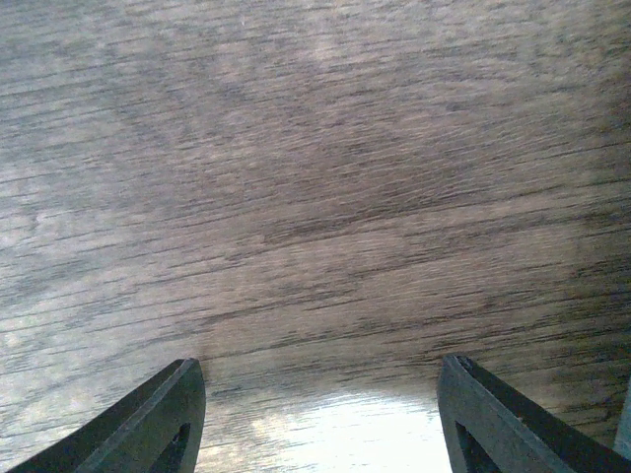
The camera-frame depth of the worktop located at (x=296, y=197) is 9 centimeters.
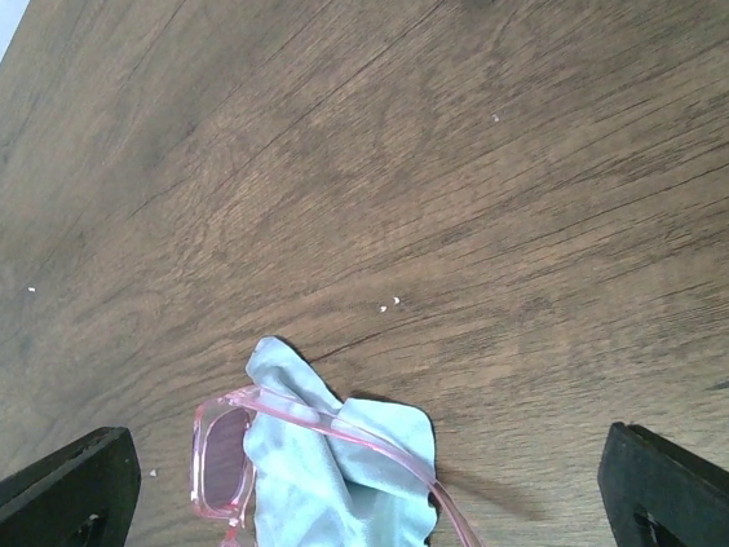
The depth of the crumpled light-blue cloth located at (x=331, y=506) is 24 centimeters.
